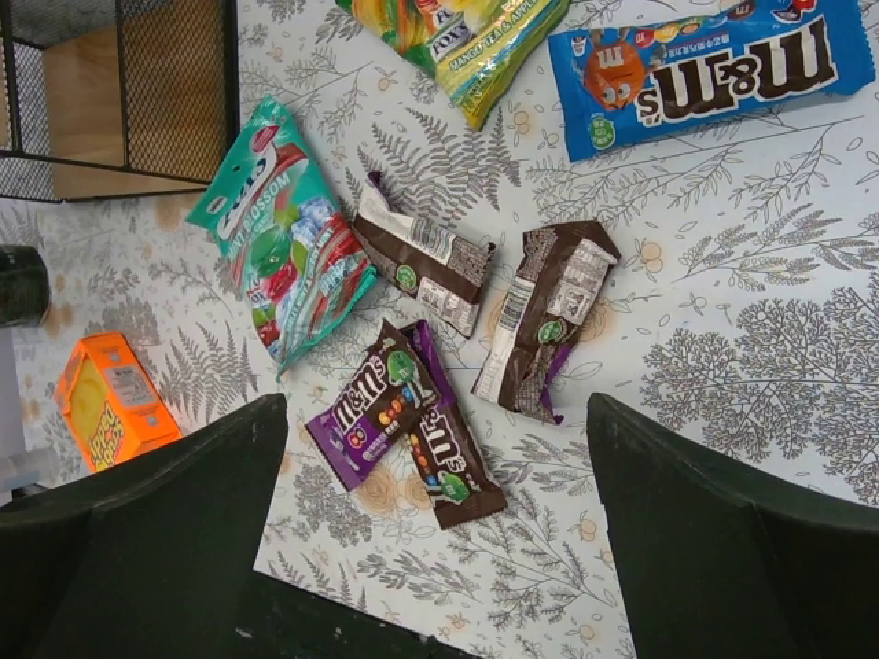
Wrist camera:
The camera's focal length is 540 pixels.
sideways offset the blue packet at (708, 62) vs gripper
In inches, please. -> About 4.7 in right, I think.
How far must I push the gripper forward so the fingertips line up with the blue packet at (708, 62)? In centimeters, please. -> Around 16.6 cm to go.
